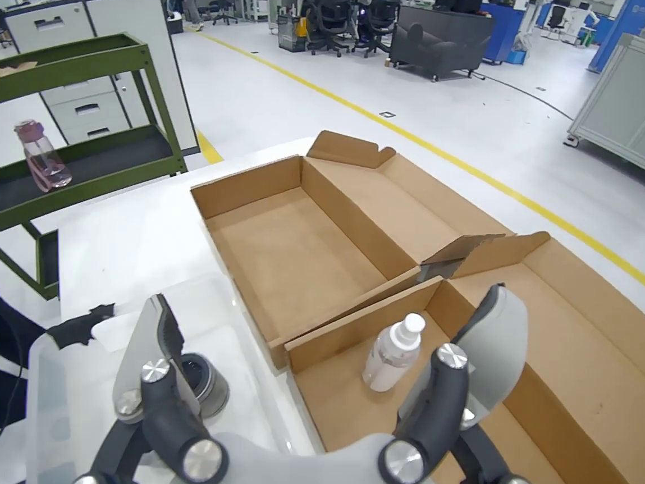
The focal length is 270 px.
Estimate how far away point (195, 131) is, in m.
2.02
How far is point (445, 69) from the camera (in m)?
2.59
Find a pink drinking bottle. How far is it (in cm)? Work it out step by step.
Position in the image: (40, 156)
Opposite edges: (27, 164), (54, 148)
Size in pixels = √((54 − 27)² + (164 − 148)²) = 31 px
True size ≈ 9.7 cm
Depth = focal length × true size ÷ size in pixels = 270 × 9.7 ÷ 31 = 84.5 cm
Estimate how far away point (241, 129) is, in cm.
201.9
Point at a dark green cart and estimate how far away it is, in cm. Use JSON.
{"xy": [72, 75], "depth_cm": 63.1}
